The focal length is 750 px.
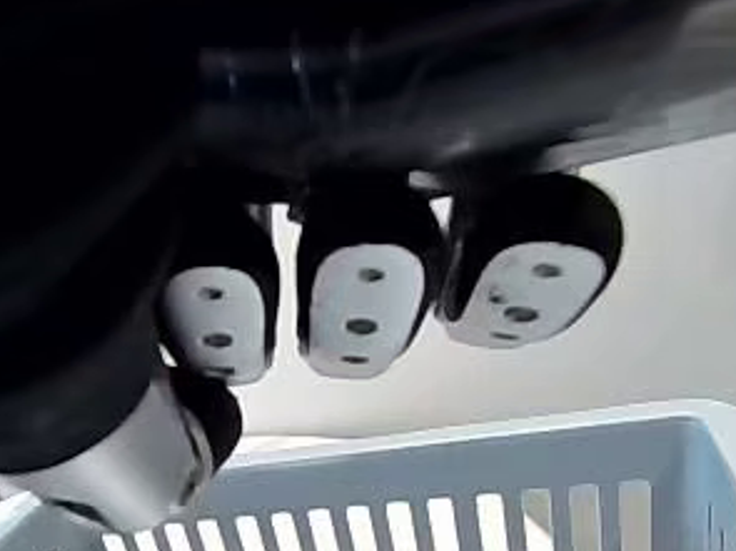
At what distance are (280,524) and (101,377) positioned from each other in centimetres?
22.3

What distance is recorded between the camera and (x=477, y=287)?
9.3 centimetres

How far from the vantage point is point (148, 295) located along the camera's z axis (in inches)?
2.81

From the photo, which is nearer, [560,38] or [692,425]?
[560,38]

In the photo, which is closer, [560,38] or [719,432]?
[560,38]

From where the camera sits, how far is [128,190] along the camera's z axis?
6.2 centimetres

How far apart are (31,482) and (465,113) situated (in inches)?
2.33

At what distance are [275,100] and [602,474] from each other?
21.5 cm

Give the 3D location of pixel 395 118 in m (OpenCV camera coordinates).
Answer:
(0.002, -0.014, 0.072)

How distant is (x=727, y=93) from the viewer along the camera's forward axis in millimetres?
71

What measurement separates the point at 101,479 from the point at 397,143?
1.96 inches

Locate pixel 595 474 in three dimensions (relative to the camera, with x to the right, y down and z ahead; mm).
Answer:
(71, 64, 252)

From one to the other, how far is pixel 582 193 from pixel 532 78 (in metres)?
0.022

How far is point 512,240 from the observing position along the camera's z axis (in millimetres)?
87

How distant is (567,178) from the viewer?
0.291ft

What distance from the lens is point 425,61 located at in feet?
0.225

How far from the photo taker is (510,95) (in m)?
0.071

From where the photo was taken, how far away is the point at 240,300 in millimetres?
88

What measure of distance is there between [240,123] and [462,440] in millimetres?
211

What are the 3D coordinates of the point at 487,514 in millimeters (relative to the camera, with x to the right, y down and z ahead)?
(44, 88, 283)
